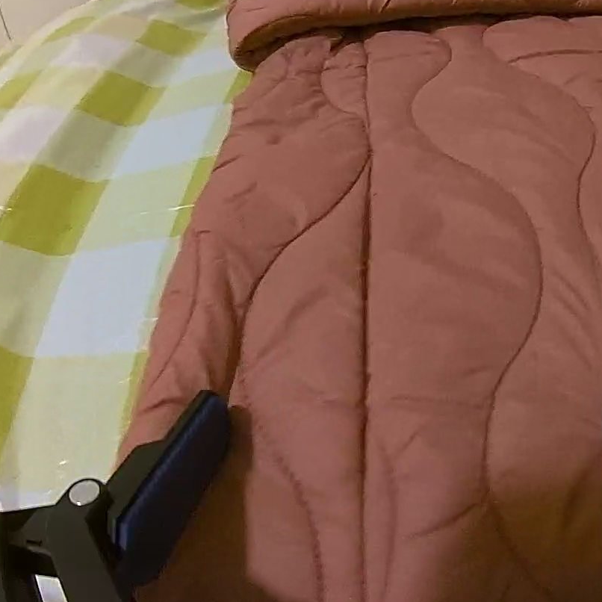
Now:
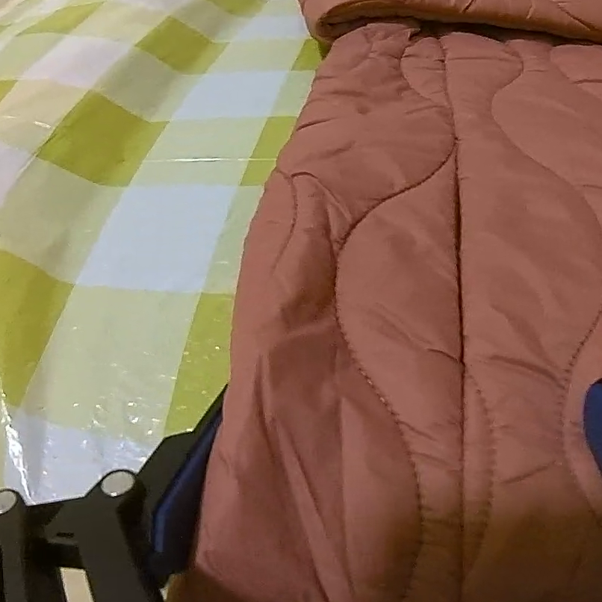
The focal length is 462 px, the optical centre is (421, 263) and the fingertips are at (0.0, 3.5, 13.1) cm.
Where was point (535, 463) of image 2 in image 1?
[444, 511]
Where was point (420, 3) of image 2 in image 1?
[335, 11]
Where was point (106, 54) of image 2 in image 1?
[47, 123]
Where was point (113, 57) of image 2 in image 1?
[54, 125]
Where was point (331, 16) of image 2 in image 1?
[247, 43]
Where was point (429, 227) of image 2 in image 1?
[333, 261]
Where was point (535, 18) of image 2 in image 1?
[461, 1]
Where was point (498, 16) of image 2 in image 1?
[421, 7]
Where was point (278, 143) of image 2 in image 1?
[200, 187]
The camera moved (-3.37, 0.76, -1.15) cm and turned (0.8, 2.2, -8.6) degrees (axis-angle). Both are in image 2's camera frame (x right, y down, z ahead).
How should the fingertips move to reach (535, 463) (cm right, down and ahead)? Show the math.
Match in image 1: (444, 511)
Lens distortion: too large to triangulate
Depth ≈ 10.0 cm
Right of the camera ≈ 2.7 cm
Down from the camera ≈ 4.7 cm
From the fingertips = (right, down, depth) - fingertips = (2.7, 4.7, 10.0) - (0.0, 3.5, 13.1) = (2.7, 1.2, -3.1) cm
Is that point where the fingertips would close? maybe
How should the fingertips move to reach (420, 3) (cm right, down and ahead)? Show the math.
Match in image 1: (335, 11)
Lens distortion: too large to triangulate
Depth ≈ 23.7 cm
Right of the camera ≈ -0.1 cm
Down from the camera ≈ -15.1 cm
From the fingertips = (right, down, depth) - fingertips = (-0.1, -15.1, 23.7) - (0.0, 3.5, 13.1) = (-0.1, -18.6, 10.6) cm
Is that point where the fingertips would close? no
